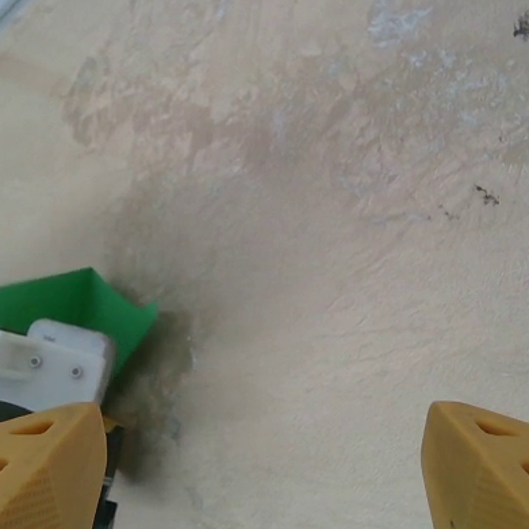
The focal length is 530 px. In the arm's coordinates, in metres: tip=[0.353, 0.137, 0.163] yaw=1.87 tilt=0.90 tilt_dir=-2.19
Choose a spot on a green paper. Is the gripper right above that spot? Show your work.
Green paper: pixel (79, 298)
Spot straight below the gripper: (500, 382)
Offset right in the image ~ -0.246 m
Offset up in the image ~ 0.044 m
Image right, in the arm's axes = (cos(yaw), sin(yaw)) = (cos(1.87), sin(1.87)) = (-0.295, 0.956)
Image up, in the arm's axes = (-sin(yaw), cos(yaw)) = (-0.956, -0.295)
Move = offset right * image right + offset up * image up = -0.246 * (-0.295, 0.956) + 0.044 * (-0.956, -0.295) = (0.031, -0.248) m
New position = tip + move = (0.353, 0.137) + (0.031, -0.248) = (0.384, -0.111) m
Distance to move = sqrt(0.031**2 + (-0.248)**2) = 0.250 m
Lined up (within 0.02 m)? 0.250 >= 0.02, so no
